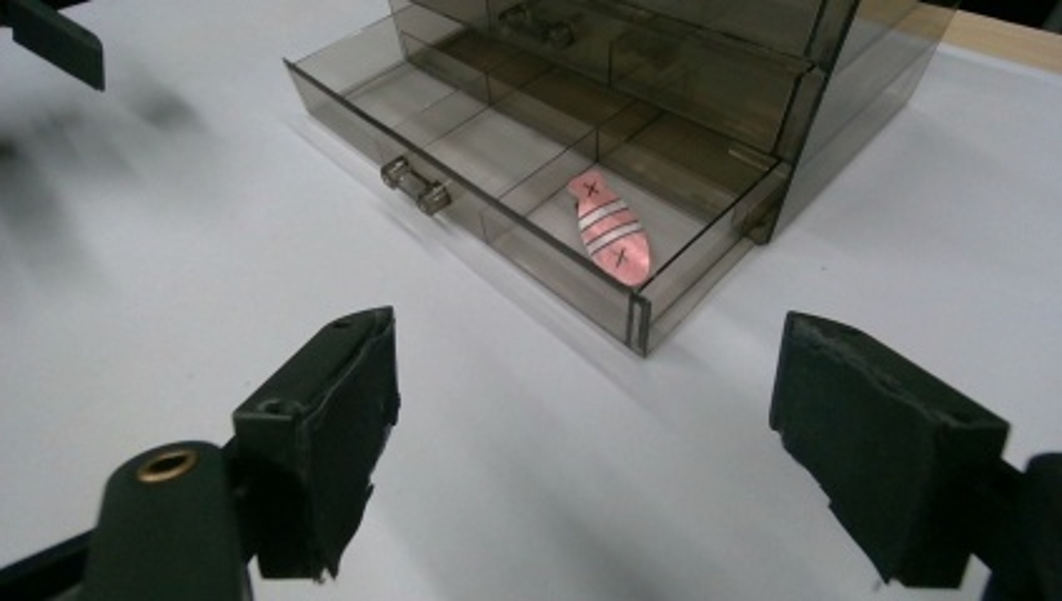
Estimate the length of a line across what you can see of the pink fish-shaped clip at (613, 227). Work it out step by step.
Physical size ~ 2.3 cm
Endpoints: (584, 242), (635, 216)
Size in the image = sqrt((635 - 584)**2 + (242 - 216)**2) = 57 px
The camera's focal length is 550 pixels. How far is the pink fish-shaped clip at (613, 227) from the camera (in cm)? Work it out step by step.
Distance = focal length * physical size / size in the image = 550 * 2.3 / 57 = 22.2 cm
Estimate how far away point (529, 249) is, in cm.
19.1
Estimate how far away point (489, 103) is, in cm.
27.7
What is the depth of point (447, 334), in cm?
19.3
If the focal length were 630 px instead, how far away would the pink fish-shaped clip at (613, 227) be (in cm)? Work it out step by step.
Distance = focal length * physical size / size in the image = 630 * 2.3 / 57 = 25.4 cm
